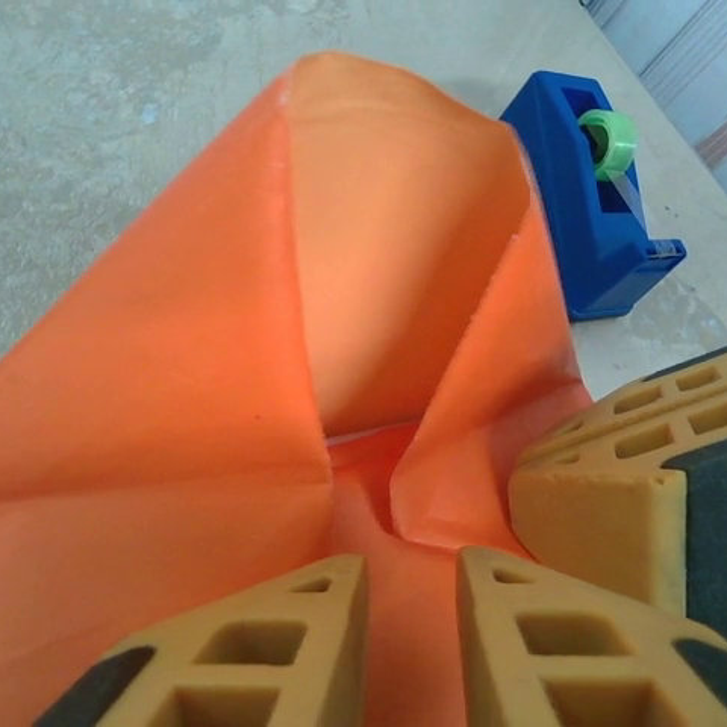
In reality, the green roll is 29mm wide.
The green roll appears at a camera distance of 359mm.
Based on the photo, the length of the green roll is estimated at 41mm.
